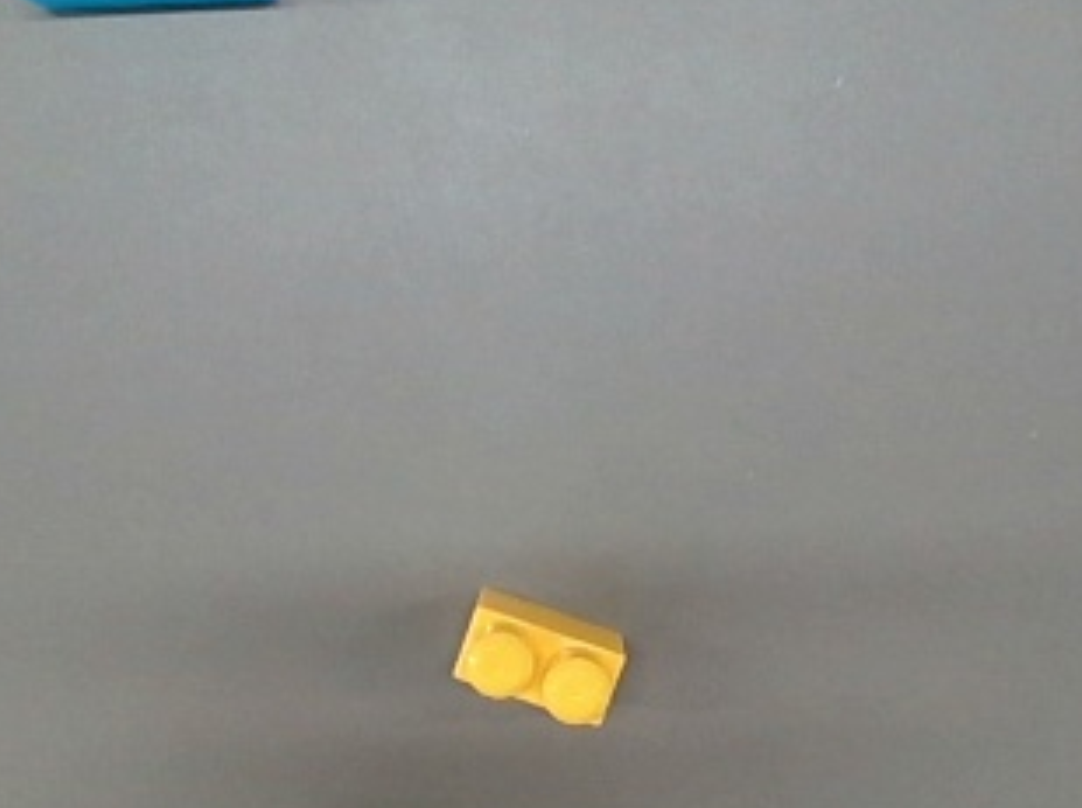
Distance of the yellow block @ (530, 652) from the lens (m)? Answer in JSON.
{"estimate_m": 0.520}
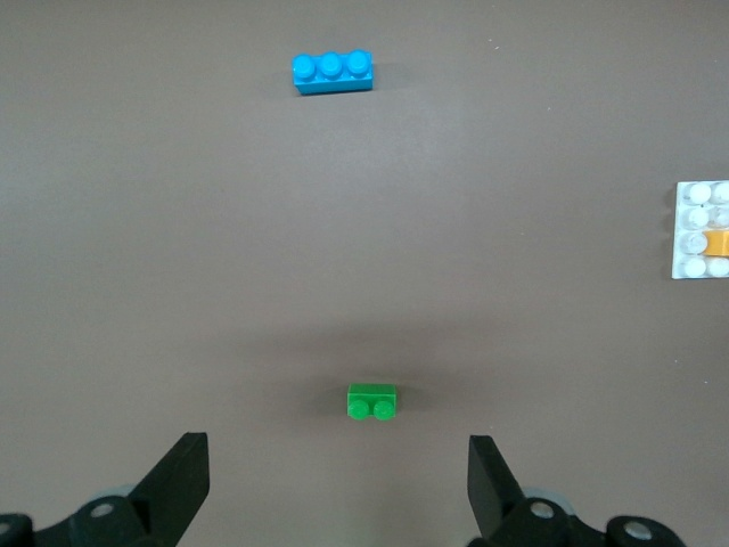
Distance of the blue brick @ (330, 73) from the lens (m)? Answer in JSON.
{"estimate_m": 0.509}
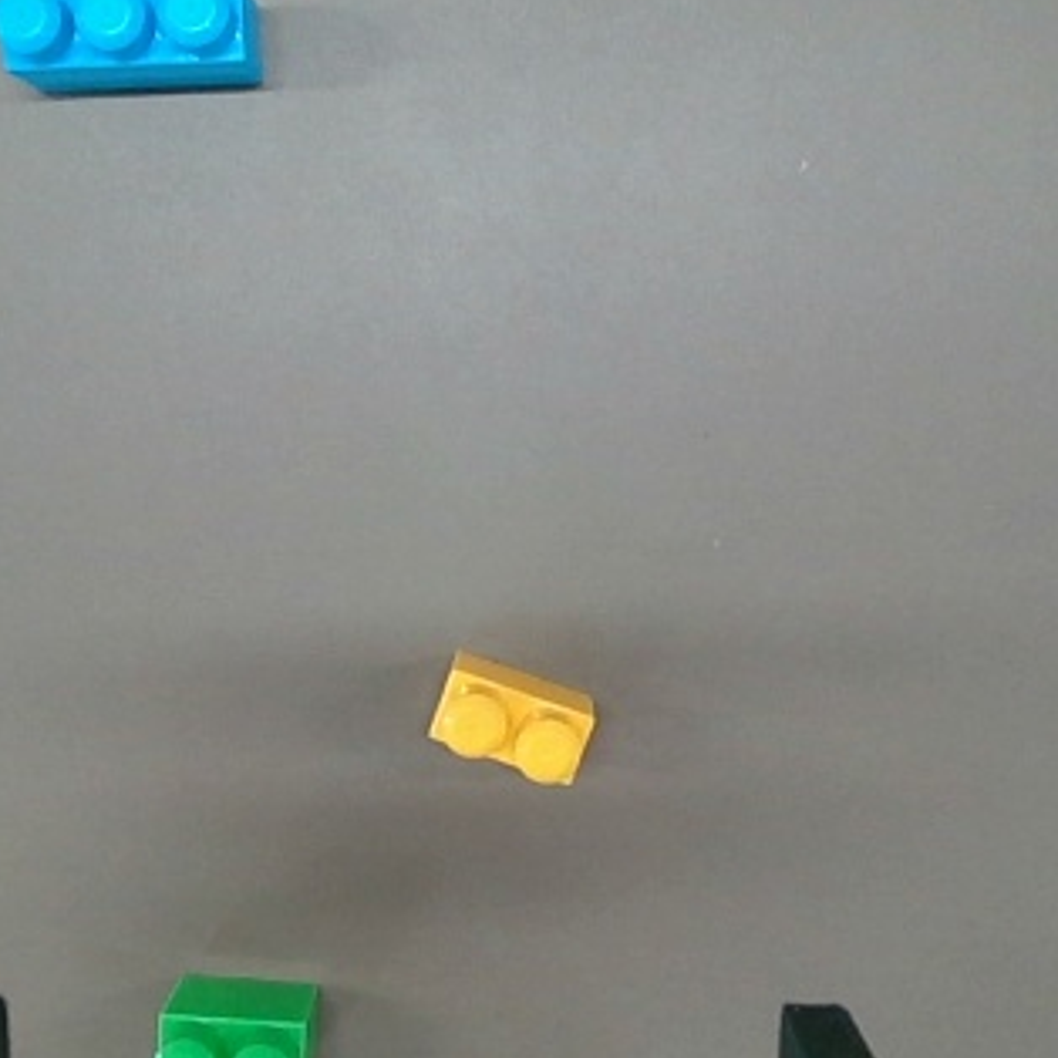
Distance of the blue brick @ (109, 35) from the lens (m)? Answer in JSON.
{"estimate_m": 0.484}
